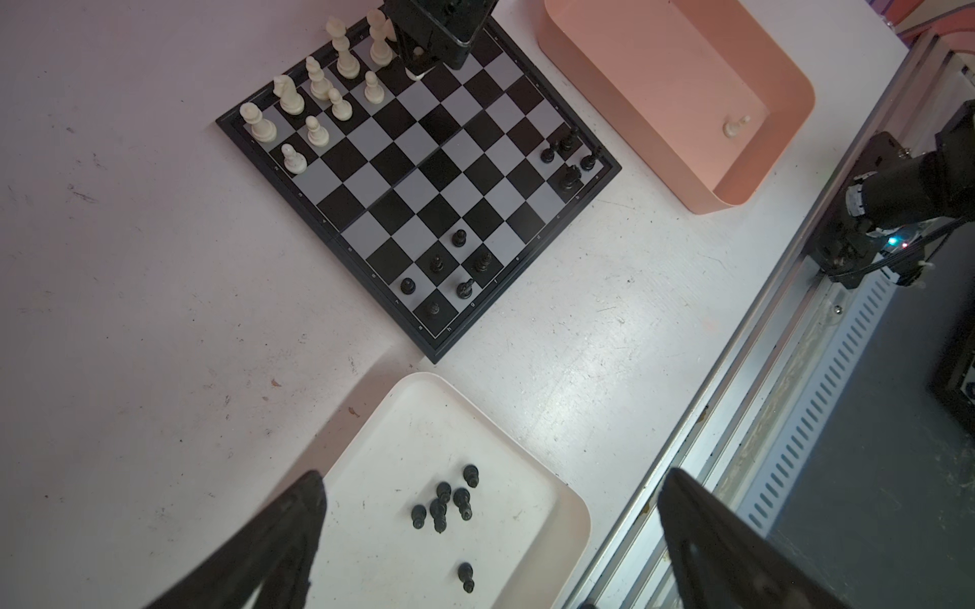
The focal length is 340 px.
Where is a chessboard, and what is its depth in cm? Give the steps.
Pixel: (431, 166)
Opposite edges: (325, 242), (527, 60)
Size in pixels = sqrt((527 - 325)**2 + (242 - 60)**2) = 272 px
Physical size ~ 24.5 cm
Distance from the camera = focal length * physical size / size in pixels = 340 * 24.5 / 272 = 30.6 cm
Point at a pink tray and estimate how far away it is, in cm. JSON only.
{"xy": [678, 66], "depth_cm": 38.3}
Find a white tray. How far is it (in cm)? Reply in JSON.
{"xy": [384, 563], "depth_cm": 26.6}
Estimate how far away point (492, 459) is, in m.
0.292
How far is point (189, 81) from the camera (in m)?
0.289
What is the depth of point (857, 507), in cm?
35.1
